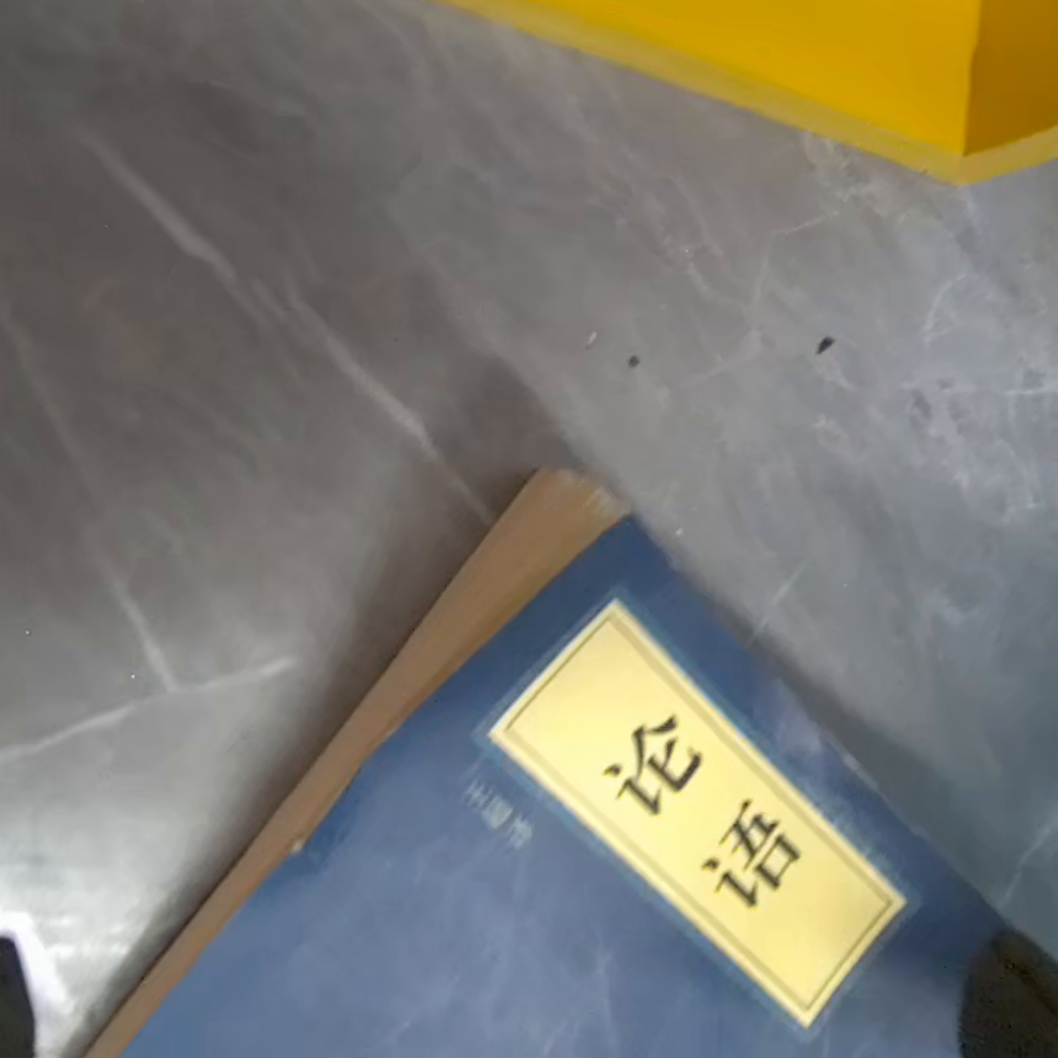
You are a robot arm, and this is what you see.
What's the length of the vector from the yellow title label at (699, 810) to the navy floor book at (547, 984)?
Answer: 41mm
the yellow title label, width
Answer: Just about 32mm.
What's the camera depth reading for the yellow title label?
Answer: About 187mm.
